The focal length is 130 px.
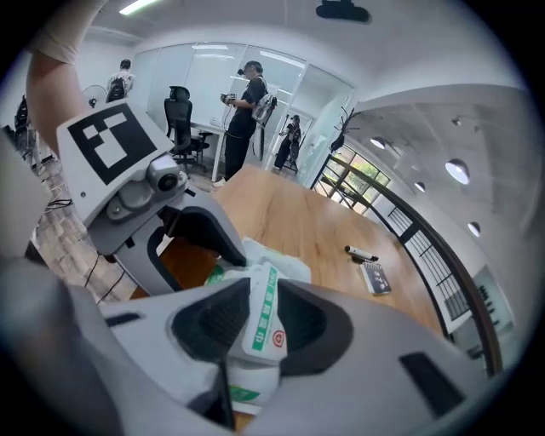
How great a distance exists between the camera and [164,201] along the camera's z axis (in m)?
0.101

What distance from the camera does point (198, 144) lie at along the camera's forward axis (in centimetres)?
158.7

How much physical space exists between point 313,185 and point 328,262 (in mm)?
2048

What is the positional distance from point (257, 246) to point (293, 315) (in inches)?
4.25

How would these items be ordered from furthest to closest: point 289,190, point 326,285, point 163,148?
1. point 289,190
2. point 326,285
3. point 163,148

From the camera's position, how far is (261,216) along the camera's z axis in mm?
295

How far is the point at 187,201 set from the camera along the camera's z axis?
120 mm

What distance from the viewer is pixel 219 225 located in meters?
0.140

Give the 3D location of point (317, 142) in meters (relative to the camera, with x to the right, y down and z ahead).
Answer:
(1.117, -1.608, 2.446)

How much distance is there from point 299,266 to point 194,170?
2326 millimetres

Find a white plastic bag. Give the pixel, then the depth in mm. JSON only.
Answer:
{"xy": [264, 298], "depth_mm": 129}

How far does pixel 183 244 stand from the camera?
17.8cm

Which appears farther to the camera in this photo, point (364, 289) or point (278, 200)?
point (278, 200)

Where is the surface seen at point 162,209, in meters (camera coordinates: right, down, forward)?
(-0.096, -0.007, 0.101)

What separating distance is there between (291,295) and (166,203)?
13.2cm

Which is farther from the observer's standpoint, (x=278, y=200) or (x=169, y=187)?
(x=278, y=200)

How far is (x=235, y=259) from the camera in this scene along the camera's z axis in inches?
5.66

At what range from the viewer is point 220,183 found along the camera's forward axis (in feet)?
6.139
